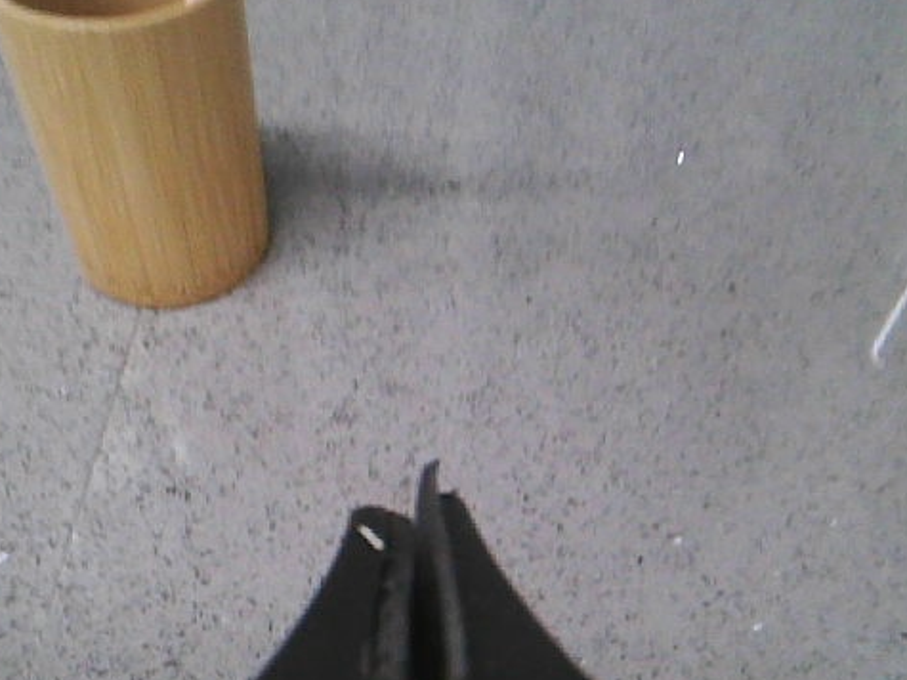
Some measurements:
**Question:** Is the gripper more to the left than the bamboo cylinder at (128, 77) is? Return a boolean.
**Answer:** False

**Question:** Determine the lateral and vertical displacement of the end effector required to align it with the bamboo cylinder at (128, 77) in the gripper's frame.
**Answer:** 87 millimetres left, then 38 millimetres up.

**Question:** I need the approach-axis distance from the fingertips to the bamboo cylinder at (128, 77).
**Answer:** 202 millimetres forward.

